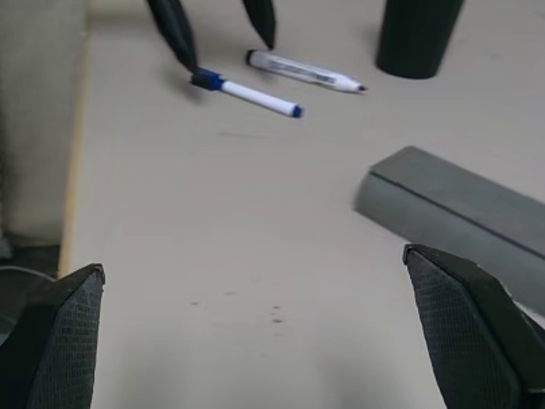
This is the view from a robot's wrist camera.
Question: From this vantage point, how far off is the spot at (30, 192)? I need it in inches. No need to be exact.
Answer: 51 inches

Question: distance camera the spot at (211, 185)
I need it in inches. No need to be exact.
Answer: 13 inches

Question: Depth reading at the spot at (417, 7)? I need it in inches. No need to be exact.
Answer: 19 inches

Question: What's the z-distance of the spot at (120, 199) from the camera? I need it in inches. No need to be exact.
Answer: 12 inches

